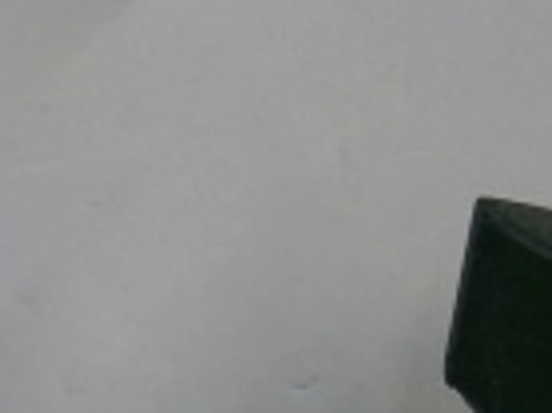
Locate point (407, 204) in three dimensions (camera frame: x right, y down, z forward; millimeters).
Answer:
(21, 0, 152)

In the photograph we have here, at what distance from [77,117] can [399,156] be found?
0.07m

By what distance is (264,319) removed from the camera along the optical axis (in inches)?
5.50

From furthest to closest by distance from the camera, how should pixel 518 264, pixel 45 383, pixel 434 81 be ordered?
pixel 434 81, pixel 45 383, pixel 518 264

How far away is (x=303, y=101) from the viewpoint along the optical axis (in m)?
0.17

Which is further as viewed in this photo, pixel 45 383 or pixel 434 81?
pixel 434 81

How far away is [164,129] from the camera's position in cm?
17.2

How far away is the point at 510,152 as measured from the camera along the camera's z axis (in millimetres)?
157

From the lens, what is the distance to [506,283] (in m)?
0.10

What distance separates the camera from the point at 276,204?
156mm

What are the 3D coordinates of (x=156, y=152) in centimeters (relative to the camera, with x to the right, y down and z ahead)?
(-2.3, -1.0, 16.8)

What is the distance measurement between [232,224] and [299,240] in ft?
0.04

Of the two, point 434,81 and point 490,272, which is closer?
point 490,272

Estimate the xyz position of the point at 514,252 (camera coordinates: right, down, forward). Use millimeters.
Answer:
(24, 5, 98)

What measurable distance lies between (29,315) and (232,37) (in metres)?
0.08

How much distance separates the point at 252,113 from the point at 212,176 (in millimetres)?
17

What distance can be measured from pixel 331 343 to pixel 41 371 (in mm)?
47

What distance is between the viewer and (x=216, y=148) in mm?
166

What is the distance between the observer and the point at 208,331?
139mm

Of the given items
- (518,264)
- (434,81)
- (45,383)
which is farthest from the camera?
(434,81)

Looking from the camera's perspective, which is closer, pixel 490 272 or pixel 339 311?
pixel 490 272

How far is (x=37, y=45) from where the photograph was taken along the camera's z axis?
0.20 meters

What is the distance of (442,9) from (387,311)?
0.238 feet
